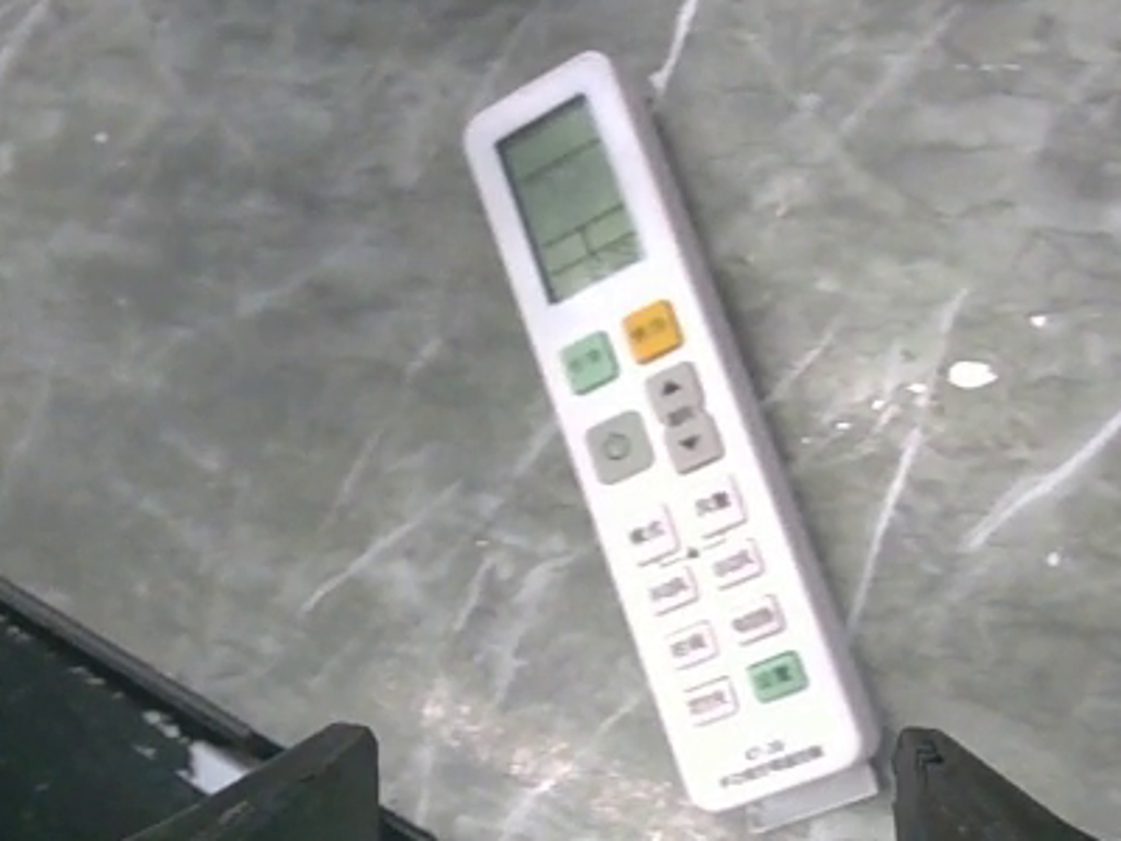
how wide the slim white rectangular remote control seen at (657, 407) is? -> 3.8 centimeters
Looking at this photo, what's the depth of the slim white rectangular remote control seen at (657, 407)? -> 23.0 centimeters
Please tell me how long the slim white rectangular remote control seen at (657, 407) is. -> 15.5 centimeters
